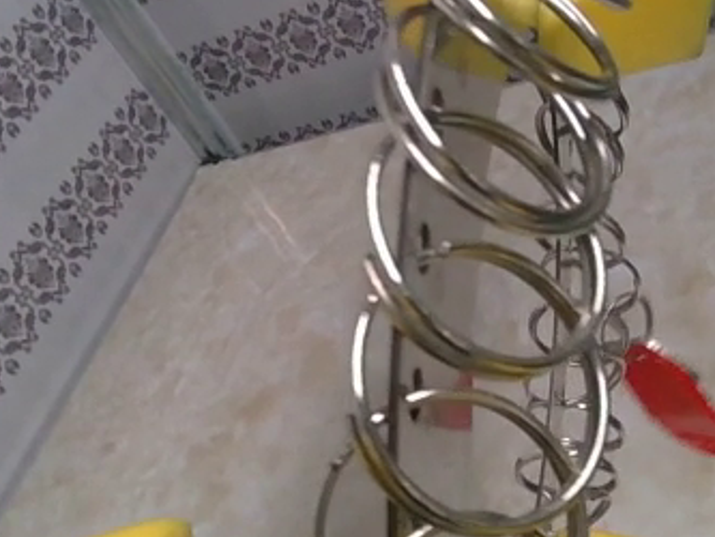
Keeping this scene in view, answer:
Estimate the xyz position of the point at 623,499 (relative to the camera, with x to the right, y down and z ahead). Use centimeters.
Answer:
(13.8, 12.0, 43.7)

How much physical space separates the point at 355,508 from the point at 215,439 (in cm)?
14.9

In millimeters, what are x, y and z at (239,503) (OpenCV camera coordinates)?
(-79, 157, 567)

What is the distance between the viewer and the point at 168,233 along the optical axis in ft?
2.915

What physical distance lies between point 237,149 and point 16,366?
38.0cm

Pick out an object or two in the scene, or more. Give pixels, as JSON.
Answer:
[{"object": "red key", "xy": [681, 402]}, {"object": "keyring", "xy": [413, 381]}]

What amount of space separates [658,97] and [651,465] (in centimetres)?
32.7

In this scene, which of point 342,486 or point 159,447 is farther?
point 159,447

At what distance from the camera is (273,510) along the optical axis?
54.8 cm

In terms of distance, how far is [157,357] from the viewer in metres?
0.734

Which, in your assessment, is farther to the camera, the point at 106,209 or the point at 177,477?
the point at 106,209

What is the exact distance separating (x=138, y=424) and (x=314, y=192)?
269mm

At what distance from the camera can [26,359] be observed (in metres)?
0.774

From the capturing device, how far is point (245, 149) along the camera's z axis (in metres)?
1.018

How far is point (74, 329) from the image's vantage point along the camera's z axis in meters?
0.824

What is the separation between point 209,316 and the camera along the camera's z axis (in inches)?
29.08

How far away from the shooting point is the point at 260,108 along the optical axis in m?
0.974

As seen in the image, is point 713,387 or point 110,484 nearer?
point 713,387
